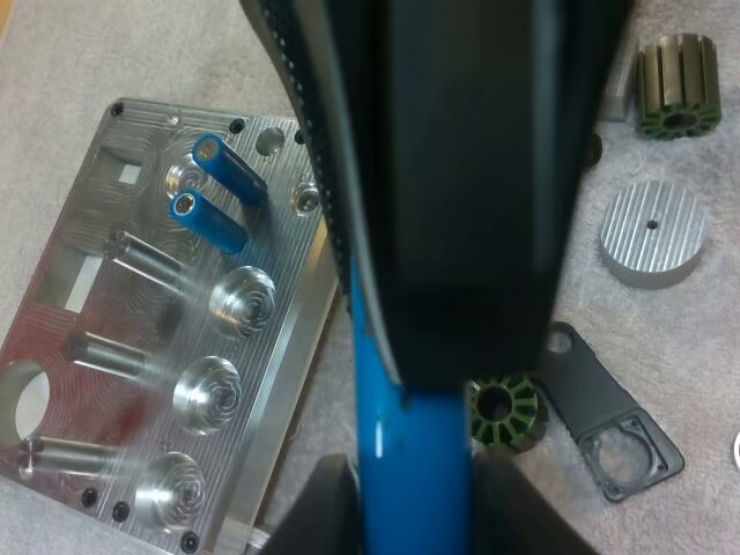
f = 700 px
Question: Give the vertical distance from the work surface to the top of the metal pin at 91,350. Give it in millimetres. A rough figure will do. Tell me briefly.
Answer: It reaches 96 mm.

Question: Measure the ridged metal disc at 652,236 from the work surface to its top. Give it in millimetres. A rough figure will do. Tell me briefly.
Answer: It's 24 mm tall.

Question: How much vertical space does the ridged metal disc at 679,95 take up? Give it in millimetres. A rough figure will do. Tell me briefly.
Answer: I'd say 33 mm.

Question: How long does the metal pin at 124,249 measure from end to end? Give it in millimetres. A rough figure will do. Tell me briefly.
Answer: I'd say 44 mm.

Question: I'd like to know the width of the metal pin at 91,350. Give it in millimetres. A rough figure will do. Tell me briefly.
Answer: That'd be about 15 mm.

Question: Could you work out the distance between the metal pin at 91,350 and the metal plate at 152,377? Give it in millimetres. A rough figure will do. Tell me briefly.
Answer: About 38 mm, straight-line.

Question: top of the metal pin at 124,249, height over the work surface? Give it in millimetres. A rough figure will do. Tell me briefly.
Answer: Its top is 95 mm up.

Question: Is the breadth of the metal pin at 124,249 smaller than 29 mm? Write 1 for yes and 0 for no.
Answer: 1

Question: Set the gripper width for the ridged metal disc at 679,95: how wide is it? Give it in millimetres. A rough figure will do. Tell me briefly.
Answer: That'd be about 39 mm.

